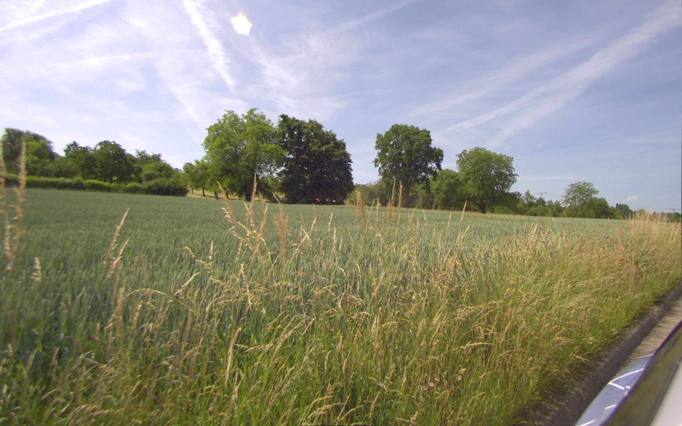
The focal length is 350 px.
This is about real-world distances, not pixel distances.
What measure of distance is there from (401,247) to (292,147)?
4626 centimetres

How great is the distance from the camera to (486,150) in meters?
75.2

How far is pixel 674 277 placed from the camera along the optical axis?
6583mm

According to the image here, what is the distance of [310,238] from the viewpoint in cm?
565

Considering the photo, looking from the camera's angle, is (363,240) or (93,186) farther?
(93,186)

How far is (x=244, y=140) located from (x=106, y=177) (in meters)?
32.1

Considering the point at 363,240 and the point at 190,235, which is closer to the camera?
the point at 190,235

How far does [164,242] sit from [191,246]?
0.33m

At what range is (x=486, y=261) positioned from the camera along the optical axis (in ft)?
17.7

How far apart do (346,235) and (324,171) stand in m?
44.9

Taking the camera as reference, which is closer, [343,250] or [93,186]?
[343,250]

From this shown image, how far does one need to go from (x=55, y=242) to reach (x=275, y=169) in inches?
2164

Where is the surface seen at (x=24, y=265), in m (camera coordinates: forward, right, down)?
(2.92, -2.58, 0.45)

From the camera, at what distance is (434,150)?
79209mm

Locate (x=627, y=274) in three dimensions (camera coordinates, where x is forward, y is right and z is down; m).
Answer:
(5.18, 4.27, 0.93)

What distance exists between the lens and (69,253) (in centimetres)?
358

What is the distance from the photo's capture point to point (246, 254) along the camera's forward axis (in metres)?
4.12

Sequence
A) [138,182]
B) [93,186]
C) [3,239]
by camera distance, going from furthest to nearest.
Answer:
[138,182]
[93,186]
[3,239]

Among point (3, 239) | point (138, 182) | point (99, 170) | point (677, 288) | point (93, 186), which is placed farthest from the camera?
point (138, 182)

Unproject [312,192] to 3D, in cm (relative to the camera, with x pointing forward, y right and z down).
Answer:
(5411, -364, -246)

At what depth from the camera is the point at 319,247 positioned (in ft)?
16.8

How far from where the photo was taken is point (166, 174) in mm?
65004

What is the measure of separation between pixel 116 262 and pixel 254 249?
5.17 feet
